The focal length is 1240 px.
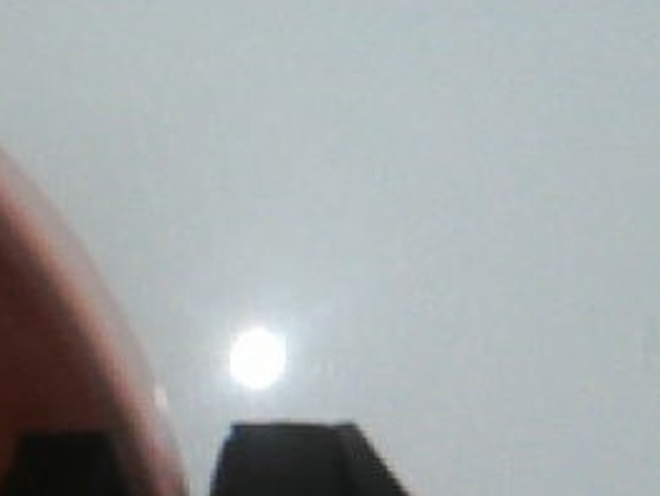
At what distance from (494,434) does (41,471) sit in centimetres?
30.7

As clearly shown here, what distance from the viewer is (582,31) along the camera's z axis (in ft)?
1.66

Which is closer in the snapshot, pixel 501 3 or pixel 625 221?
pixel 625 221

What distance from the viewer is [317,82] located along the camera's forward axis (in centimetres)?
45.9

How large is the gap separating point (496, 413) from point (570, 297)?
55 millimetres

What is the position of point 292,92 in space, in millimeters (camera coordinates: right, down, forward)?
(-14, -57, 454)

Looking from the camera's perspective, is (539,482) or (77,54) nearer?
(539,482)

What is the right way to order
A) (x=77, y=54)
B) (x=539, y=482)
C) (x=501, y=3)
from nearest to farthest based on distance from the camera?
(x=539, y=482)
(x=77, y=54)
(x=501, y=3)

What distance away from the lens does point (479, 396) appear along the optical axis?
408mm

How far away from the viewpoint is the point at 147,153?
1.390ft

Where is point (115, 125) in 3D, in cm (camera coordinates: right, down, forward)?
(-7.4, -4.2, 42.6)

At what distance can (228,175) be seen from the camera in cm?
42.7

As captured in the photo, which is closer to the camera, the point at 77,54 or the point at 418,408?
the point at 418,408

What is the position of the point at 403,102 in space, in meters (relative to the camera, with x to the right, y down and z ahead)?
(0.027, -0.054, 0.464)

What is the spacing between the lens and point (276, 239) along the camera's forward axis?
41.9 cm

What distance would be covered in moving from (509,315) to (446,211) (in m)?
0.04

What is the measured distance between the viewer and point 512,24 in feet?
1.64

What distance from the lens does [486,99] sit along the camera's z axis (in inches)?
18.69

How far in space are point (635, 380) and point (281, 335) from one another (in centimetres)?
11.7

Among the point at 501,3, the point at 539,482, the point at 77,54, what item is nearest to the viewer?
the point at 539,482

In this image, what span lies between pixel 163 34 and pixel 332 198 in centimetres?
9.0

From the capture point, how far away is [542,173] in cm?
46.3

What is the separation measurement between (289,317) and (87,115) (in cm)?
10.1
